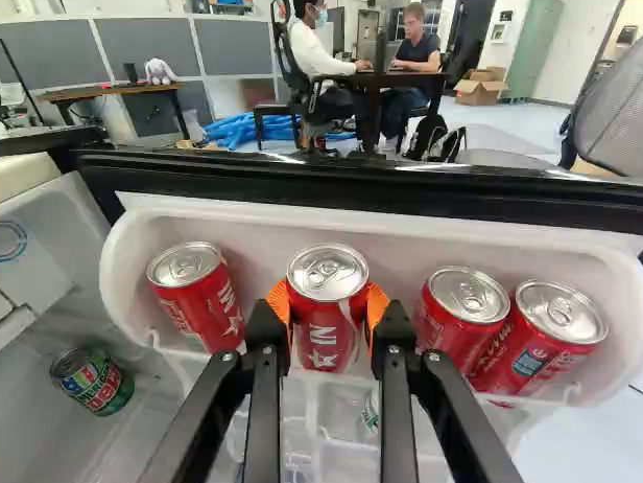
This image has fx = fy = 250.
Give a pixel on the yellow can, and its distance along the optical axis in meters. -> not in the image
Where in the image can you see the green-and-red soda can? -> (93, 382)
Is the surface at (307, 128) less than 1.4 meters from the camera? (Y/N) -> N
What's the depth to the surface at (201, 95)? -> 3.00 meters
